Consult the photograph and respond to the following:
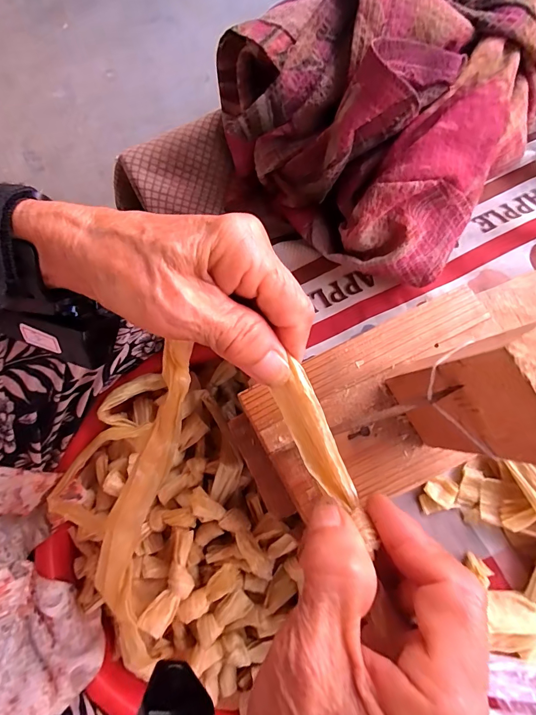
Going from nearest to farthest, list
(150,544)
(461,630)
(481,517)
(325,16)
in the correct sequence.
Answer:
(461,630), (325,16), (481,517), (150,544)

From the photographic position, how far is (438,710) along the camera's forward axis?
0.374 ft

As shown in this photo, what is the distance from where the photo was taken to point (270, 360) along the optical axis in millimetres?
161

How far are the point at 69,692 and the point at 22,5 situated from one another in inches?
47.11

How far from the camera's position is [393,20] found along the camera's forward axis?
195 mm

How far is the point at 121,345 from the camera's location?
0.272m

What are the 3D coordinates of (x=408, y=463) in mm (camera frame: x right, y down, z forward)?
(77, 57, 217)

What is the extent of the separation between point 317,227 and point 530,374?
7.07 inches

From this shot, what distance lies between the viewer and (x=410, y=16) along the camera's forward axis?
0.196m

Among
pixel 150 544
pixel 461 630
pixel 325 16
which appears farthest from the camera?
pixel 150 544

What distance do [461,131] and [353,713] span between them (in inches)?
10.28

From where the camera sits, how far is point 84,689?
0.311m

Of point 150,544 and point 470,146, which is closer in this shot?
point 470,146

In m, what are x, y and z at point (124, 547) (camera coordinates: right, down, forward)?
(-0.103, 0.133, 0.274)

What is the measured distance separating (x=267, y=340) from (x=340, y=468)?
6.1 cm

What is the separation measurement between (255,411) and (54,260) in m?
0.127

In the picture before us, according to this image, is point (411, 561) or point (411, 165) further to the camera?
point (411, 165)

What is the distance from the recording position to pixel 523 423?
0.129m

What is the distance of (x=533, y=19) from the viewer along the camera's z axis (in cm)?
21.4

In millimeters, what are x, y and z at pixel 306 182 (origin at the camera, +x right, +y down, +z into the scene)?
(23, -111, 232)

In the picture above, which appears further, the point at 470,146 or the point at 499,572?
the point at 499,572

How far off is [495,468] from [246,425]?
0.521ft

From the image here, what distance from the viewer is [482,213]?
285 mm
